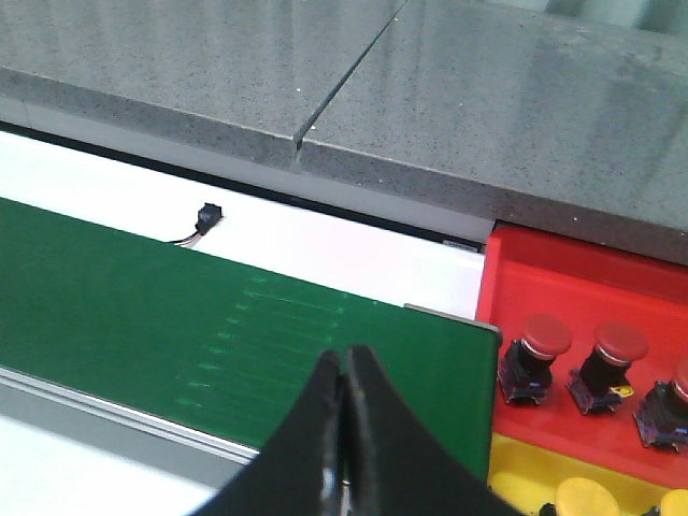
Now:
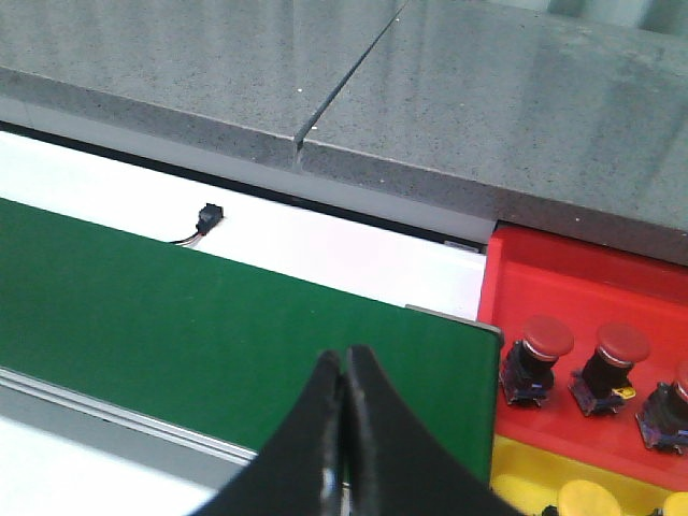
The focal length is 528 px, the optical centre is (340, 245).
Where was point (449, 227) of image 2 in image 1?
[448, 226]
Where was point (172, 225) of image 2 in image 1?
[171, 224]
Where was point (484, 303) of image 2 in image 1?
[482, 302]
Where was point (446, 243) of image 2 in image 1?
[445, 243]
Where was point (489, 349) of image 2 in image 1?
[488, 348]
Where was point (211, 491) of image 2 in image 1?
[212, 491]
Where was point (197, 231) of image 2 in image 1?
[196, 231]
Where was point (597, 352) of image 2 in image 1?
[595, 350]
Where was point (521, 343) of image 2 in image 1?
[520, 342]
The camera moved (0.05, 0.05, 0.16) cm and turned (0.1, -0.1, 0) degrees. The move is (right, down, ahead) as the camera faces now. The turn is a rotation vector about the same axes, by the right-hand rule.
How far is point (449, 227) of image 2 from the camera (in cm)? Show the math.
Same point in image 1: (448, 226)
Lens distortion: small
With the camera's turn undone = (448, 226) rotated by (-0.1, 0.1, 0) degrees = (449, 227)
Disparity in x = 449 - 449 = 0 px, too small to triangulate
Depth by eye ~ 58.4 cm
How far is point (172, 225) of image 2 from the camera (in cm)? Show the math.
Same point in image 1: (171, 224)
Lens distortion: small
With the camera's turn undone = (171, 224) rotated by (-0.1, 0.1, 0) degrees = (172, 225)
Disparity in x = 172 - 172 = 0 px, too small to triangulate
Depth by eye ~ 58.1 cm
